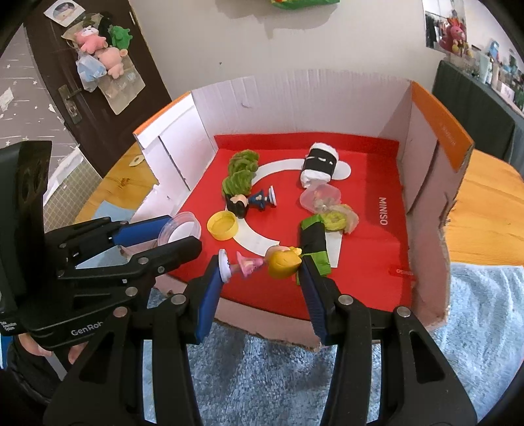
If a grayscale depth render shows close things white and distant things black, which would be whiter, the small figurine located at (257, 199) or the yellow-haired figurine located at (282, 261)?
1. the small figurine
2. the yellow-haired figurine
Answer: 2
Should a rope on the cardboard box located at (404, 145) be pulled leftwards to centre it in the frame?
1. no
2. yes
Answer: 2
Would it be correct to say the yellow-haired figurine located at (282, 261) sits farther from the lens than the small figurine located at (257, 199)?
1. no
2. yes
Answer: 1
